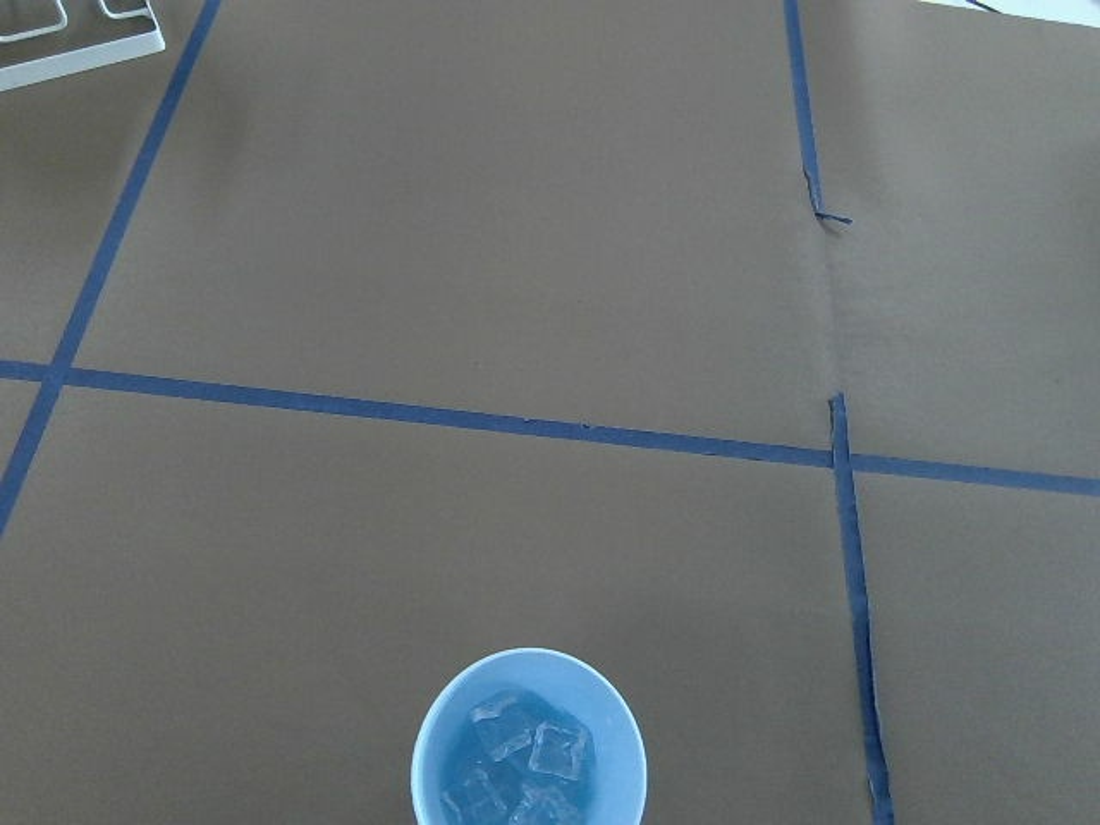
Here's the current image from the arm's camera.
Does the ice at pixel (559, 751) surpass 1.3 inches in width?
no
